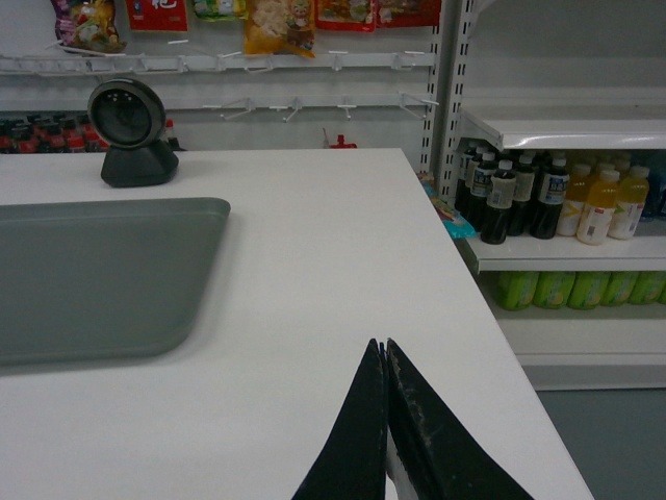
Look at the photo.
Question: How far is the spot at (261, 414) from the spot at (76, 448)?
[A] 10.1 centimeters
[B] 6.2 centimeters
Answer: A

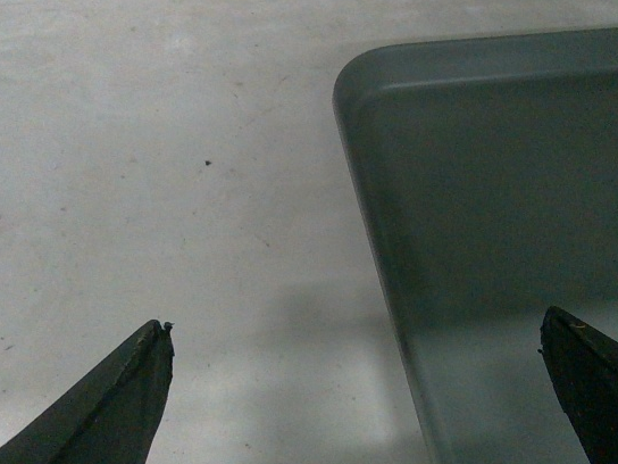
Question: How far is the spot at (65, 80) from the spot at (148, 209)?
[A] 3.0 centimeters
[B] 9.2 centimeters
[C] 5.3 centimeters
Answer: B

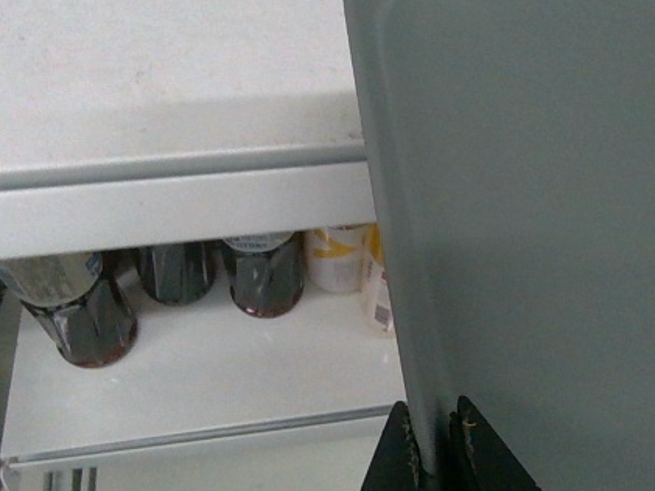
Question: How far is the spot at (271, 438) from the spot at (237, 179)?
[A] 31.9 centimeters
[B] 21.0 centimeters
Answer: A

